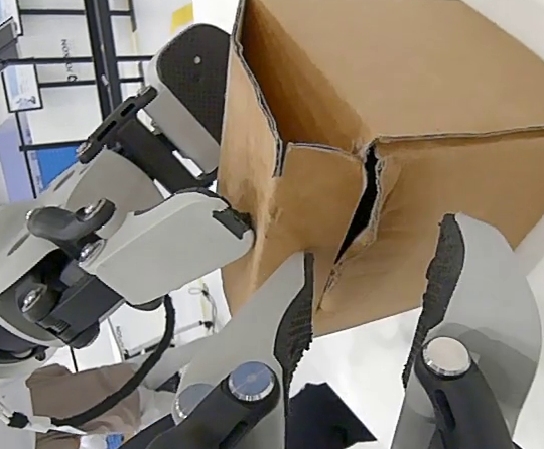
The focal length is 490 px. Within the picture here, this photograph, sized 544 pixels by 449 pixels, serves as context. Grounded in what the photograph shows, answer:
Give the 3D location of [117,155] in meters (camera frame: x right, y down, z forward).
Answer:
(-0.064, -0.026, 0.204)

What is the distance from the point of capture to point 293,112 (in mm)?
132

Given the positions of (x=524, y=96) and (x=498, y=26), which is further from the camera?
(x=498, y=26)

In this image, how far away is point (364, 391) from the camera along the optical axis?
288 mm

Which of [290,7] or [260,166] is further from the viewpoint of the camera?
[290,7]

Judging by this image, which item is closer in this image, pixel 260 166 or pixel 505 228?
pixel 260 166

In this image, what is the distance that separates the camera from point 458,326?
0.085 metres

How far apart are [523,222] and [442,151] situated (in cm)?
6.4

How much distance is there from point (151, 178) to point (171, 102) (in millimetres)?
33

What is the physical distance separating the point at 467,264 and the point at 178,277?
3.25 inches

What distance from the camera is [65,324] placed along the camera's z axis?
6.21 inches

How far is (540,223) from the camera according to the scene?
0.156 m

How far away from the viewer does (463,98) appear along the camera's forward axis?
119 mm

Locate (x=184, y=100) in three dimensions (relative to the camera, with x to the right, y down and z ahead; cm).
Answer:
(-3.8, -4.9, 20.7)

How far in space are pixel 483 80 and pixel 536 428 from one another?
5.17 inches

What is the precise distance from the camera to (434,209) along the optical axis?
12.8 centimetres

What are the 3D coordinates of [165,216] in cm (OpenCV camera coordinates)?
(-2.9, -0.1, 13.1)

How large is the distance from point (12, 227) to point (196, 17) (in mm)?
349

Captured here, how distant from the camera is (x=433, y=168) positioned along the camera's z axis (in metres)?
0.112

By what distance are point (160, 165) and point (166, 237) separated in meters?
0.085

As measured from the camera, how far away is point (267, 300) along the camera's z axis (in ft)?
0.355
